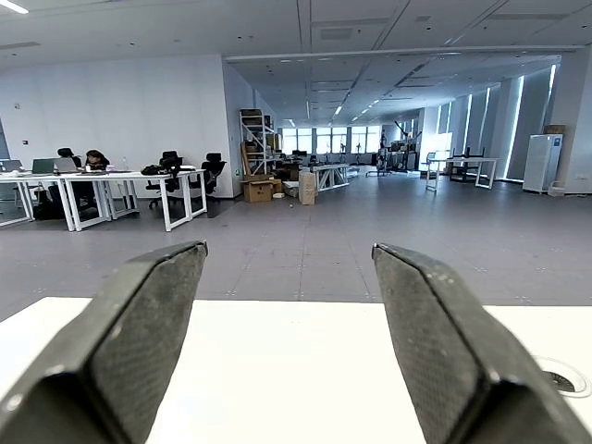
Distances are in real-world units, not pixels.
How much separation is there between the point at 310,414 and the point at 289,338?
109mm

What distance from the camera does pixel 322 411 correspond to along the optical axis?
0.842 ft

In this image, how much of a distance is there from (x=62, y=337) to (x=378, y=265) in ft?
0.27

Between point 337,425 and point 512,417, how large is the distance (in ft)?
0.79

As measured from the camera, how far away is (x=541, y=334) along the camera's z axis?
0.35 m

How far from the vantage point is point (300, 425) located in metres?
0.24

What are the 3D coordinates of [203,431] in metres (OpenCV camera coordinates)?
(-0.079, 0.167, 0.241)

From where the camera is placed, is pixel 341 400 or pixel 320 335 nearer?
pixel 341 400

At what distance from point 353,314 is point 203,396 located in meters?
0.22

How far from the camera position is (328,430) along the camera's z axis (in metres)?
0.24

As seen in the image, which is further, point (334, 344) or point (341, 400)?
point (334, 344)

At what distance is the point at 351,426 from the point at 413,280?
0.755 ft

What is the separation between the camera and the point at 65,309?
0.43m

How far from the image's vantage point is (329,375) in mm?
297

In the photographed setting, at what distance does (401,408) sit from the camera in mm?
258

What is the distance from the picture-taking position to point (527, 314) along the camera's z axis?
0.39 metres

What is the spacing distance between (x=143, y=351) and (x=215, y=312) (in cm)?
37.6

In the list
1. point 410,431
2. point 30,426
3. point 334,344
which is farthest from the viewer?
point 334,344

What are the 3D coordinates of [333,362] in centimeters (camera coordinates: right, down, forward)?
(4.3, 14.1, 31.5)

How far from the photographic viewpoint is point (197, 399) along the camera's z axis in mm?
272

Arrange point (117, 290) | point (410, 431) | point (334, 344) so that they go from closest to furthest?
1. point (117, 290)
2. point (410, 431)
3. point (334, 344)

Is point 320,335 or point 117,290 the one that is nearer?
point 117,290

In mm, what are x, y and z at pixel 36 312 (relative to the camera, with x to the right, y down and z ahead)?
(-391, 115, 422)
